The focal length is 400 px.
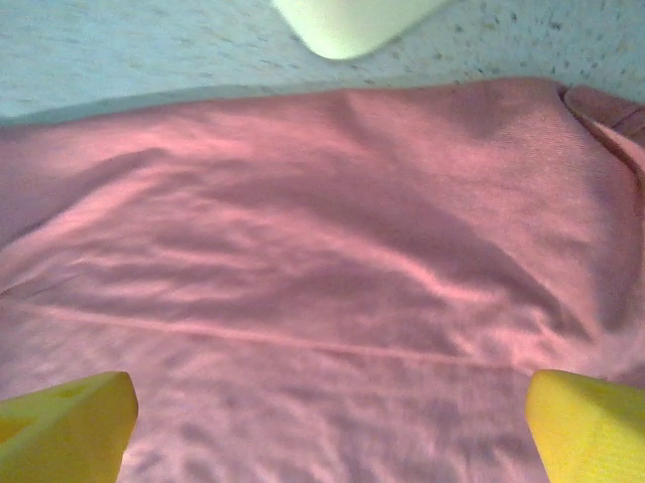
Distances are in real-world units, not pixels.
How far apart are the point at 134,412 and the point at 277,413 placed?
0.426 ft

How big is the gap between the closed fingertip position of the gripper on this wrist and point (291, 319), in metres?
0.117

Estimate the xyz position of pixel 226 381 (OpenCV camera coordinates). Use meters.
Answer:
(-0.055, 0.077, 0.221)

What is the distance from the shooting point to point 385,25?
179 mm

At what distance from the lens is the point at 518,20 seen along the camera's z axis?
174 mm

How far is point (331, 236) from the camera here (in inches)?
7.92

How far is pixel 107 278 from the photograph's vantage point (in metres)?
0.240

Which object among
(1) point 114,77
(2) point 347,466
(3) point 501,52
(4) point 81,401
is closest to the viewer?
(4) point 81,401

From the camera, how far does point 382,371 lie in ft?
0.646

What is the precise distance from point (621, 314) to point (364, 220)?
0.391 ft

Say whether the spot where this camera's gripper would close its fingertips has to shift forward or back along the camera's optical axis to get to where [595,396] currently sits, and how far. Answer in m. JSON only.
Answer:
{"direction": "back", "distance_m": 0.019}

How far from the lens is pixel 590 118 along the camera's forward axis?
0.547 ft

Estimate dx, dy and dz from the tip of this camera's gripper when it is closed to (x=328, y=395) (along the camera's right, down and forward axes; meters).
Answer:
(0.001, 0.044, 0.112)

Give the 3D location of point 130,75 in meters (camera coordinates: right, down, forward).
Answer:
(-0.114, -0.100, 0.230)

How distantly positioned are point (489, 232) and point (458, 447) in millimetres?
104

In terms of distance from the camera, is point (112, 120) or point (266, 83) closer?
point (266, 83)

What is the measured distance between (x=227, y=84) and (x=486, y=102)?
0.133m

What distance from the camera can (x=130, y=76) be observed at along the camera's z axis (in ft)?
0.755

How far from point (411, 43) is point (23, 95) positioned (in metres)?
0.245

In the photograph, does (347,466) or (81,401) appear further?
(347,466)

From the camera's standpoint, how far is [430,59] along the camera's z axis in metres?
0.185

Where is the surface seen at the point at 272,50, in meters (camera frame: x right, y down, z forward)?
(-0.027, -0.102, 0.206)

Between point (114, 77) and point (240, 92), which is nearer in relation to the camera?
point (240, 92)

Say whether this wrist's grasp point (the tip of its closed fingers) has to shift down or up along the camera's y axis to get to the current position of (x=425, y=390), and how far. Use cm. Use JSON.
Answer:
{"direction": "down", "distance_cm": 3.6}

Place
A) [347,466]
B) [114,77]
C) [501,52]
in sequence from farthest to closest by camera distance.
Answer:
[114,77] → [347,466] → [501,52]

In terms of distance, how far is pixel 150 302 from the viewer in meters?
0.232

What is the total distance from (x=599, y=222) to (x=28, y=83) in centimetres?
33.4
